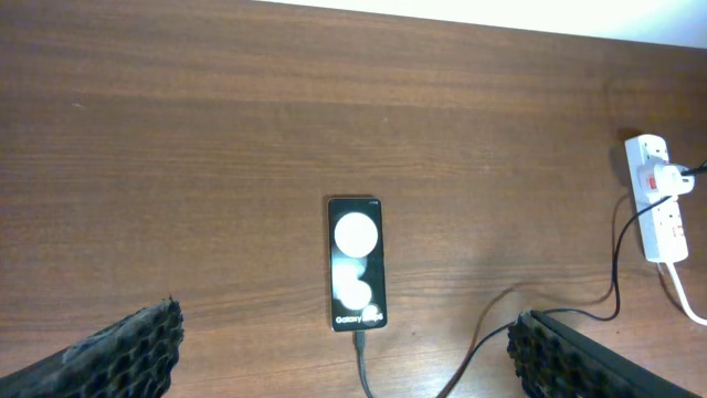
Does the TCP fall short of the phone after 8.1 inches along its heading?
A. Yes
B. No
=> A
